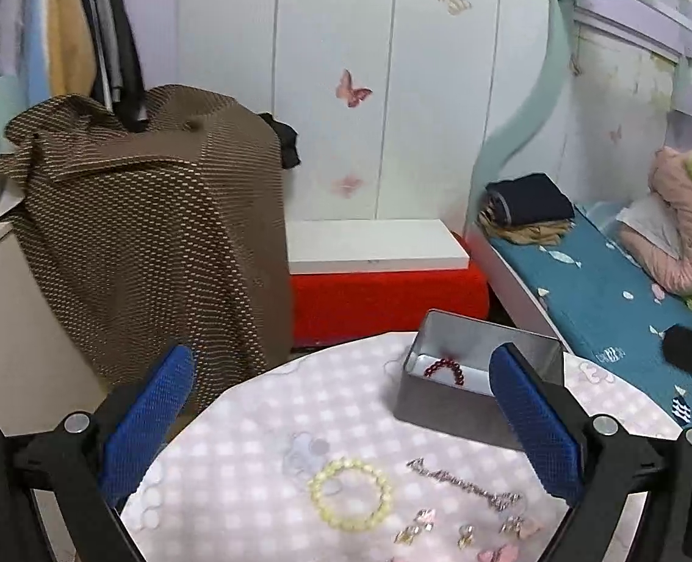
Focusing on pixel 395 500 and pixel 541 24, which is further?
pixel 541 24

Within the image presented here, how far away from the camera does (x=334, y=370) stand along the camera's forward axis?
38.3 cm

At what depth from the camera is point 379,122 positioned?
4.057ft

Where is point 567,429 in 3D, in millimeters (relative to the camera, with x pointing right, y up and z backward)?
(49, -35, -69)

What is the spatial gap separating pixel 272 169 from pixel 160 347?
49.5cm

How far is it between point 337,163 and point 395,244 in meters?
0.360

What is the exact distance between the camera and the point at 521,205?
1.176 metres

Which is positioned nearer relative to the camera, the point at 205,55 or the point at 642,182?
the point at 205,55

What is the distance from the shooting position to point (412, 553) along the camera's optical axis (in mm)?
223

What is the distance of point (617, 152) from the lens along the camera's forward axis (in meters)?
1.324

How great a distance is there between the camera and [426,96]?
1.192 metres

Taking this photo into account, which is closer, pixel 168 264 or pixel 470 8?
pixel 168 264

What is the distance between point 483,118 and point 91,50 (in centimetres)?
132.4

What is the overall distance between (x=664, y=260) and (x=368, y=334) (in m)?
1.121

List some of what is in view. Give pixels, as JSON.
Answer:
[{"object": "yellow bead bracelet", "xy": [352, 493]}, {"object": "silver chain", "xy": [470, 486]}]

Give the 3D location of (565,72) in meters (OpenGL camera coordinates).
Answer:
(0.884, 0.800, -1.129)

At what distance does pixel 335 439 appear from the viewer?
315 millimetres

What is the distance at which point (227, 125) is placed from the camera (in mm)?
710
